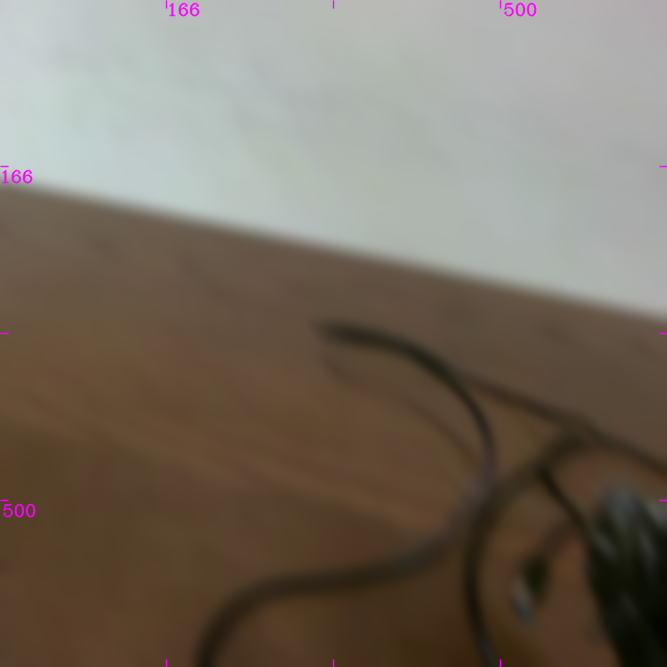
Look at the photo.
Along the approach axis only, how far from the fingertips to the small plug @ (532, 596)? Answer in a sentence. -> Along the gripper's pointing direction, the small plug @ (532, 596) lies ahead of the fingertips by 13.6 centimeters.
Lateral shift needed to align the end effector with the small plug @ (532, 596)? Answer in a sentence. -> Seen from the wrist camera, the small plug @ (532, 596) is offset from the fingertips by 12.1 centimeters to the right.
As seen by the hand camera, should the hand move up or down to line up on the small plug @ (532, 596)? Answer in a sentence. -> For the jaws to point directly at the small plug @ (532, 596), the camera frame direction is down.
